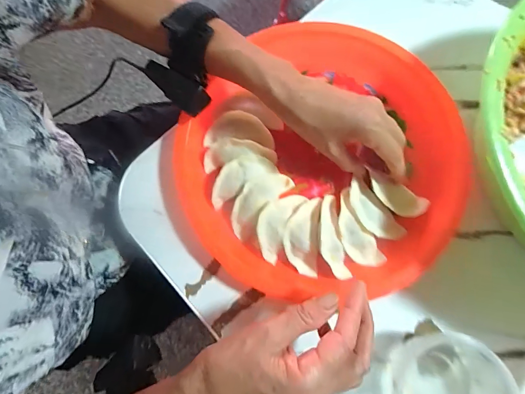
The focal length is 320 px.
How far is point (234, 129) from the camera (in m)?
0.338
